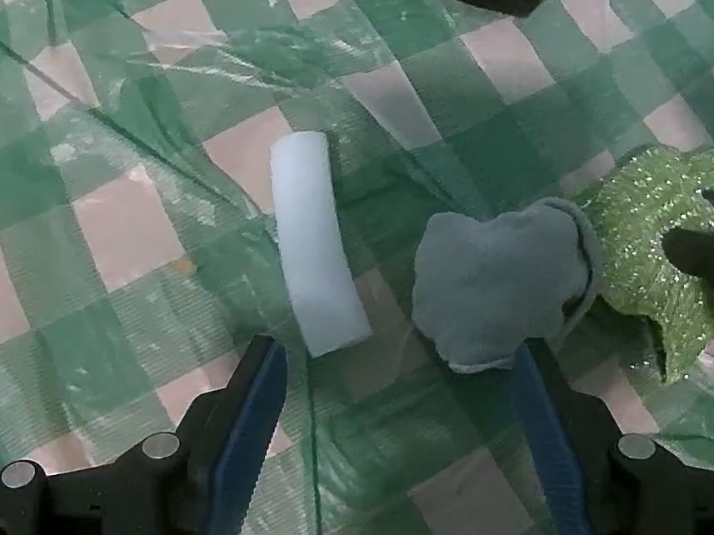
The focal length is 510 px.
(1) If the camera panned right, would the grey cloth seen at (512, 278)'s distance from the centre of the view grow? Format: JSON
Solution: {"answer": "no"}
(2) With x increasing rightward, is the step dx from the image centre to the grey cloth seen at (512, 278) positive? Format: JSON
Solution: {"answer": "yes"}
